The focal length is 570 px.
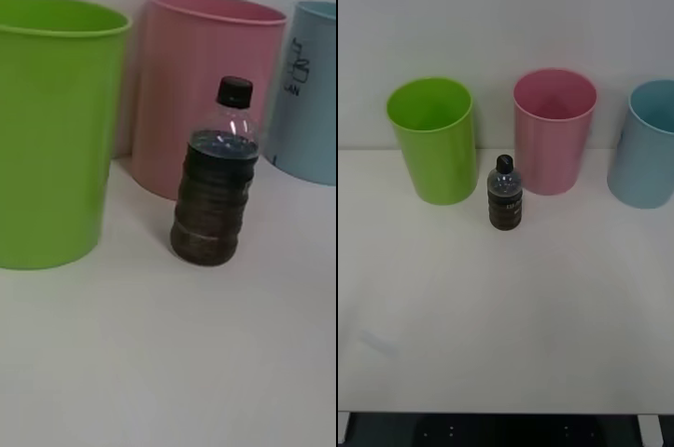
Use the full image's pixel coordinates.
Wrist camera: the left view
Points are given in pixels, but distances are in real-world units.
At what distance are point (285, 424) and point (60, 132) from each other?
26.4 centimetres

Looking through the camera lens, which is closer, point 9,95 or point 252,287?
point 9,95

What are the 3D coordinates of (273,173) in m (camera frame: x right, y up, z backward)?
(0.139, 0.066, -0.741)

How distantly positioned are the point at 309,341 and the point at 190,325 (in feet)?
0.313

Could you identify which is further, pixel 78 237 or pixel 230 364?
pixel 78 237

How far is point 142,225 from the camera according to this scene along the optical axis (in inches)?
23.14

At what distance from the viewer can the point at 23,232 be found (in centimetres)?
47.6

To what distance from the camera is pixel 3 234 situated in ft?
1.565

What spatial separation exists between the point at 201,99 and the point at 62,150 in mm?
184

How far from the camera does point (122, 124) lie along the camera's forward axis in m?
0.688

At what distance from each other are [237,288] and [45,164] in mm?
201

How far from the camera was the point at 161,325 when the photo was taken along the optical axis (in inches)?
17.95

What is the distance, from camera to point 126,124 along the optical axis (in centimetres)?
69.2

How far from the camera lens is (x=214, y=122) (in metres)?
0.477

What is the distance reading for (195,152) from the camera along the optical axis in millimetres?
482

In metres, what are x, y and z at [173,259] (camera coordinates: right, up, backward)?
(0.005, -0.033, -0.536)

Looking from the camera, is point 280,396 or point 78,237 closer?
point 280,396
